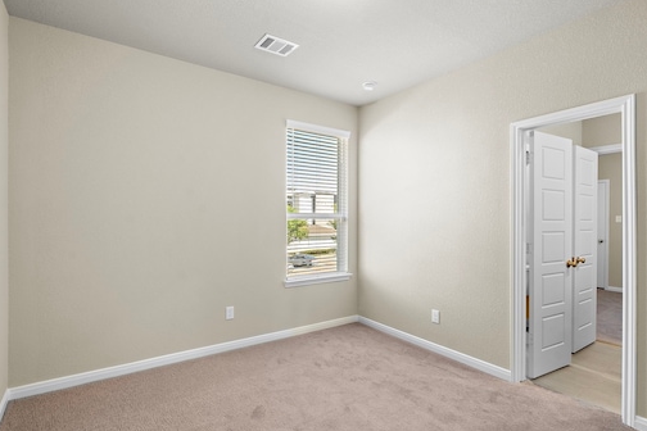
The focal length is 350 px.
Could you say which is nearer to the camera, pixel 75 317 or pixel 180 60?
pixel 75 317

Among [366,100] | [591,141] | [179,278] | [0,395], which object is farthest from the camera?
[591,141]

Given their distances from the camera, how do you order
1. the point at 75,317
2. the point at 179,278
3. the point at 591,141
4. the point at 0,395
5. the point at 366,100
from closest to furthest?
the point at 0,395
the point at 75,317
the point at 179,278
the point at 366,100
the point at 591,141

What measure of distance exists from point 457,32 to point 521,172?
1.22m

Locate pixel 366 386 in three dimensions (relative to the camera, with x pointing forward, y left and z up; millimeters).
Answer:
(2747, -332, -1345)

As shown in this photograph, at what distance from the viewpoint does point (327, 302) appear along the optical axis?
4199mm

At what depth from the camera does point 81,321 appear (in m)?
2.70

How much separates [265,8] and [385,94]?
1.98 meters

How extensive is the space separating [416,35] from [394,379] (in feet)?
8.99

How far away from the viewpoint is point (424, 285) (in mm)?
3631

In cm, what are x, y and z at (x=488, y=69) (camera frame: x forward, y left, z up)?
(309, -143, 126)

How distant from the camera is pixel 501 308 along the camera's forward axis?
3.00m

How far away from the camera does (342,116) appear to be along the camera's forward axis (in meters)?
4.32

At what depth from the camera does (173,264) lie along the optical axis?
3136 millimetres

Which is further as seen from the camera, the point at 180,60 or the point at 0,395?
the point at 180,60

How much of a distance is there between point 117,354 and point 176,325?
50 centimetres

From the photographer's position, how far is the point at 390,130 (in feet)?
13.2

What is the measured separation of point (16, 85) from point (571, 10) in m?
3.91

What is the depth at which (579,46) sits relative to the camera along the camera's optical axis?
2.51 meters

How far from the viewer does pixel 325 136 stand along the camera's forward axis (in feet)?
14.0

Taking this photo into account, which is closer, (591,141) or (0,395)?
(0,395)

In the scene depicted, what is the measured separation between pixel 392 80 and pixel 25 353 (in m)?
3.89

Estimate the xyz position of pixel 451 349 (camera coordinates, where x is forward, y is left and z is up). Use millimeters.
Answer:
(3348, -1207, -1275)
